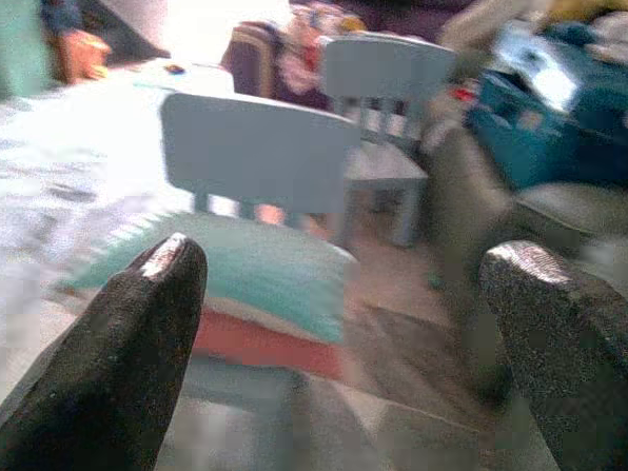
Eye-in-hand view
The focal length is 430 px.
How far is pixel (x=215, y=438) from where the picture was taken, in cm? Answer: I'd say 94.7 centimeters.
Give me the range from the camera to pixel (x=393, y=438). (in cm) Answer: That's 100.5 centimeters.
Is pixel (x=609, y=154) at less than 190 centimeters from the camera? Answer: Yes.
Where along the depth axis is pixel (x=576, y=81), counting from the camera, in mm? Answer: I'd say 884 millimeters.
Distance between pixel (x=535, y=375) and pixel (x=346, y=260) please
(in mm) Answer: Somewhere around 707 millimeters.
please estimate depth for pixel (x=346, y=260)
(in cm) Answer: Somewhere near 79.2 centimeters.
